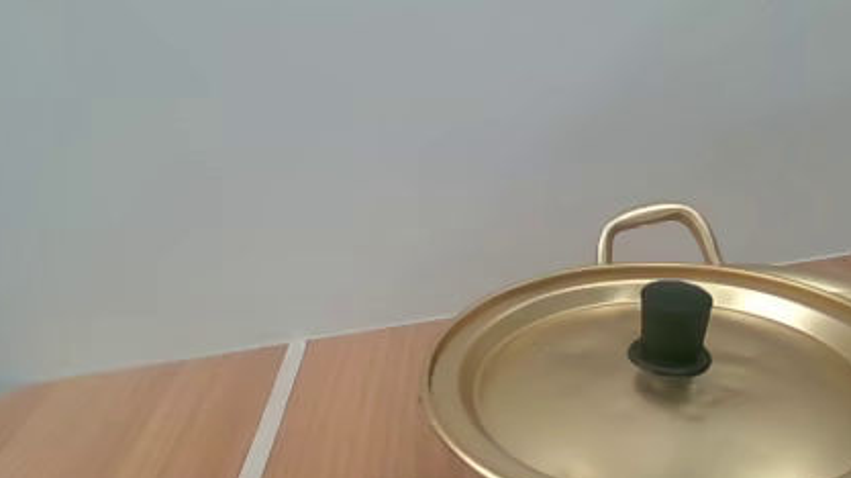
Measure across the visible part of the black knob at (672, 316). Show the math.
Real size ≈ 3.3 cm
Opposite edges: (667, 377), (675, 281)
Size in the image = sqrt((675 - 667)^2 + (377 - 281)^2) = 96 px
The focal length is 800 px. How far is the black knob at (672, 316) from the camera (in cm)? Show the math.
Distance = focal length * real size / size in the image = 800 * 3.3 / 96 = 27.5 cm
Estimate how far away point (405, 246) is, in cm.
47.5
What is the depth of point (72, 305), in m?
0.487
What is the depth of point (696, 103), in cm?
43.2
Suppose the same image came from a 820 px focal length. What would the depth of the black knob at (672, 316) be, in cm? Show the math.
Distance = focal length * real size / size in the image = 820 * 3.3 / 96 = 28.2 cm
